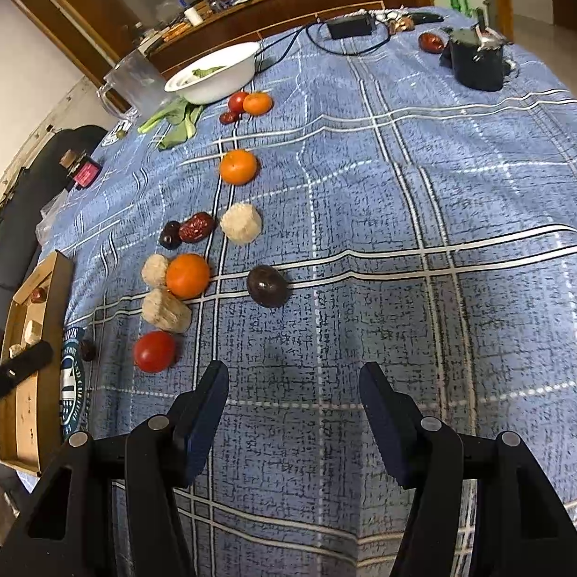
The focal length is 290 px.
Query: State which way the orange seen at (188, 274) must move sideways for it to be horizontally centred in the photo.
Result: right
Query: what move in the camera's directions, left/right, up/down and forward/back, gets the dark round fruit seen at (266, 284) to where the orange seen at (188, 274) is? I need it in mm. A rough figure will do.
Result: left by 57 mm / up by 8 mm / forward by 22 mm
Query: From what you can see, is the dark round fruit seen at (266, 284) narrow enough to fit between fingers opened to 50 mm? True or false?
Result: true
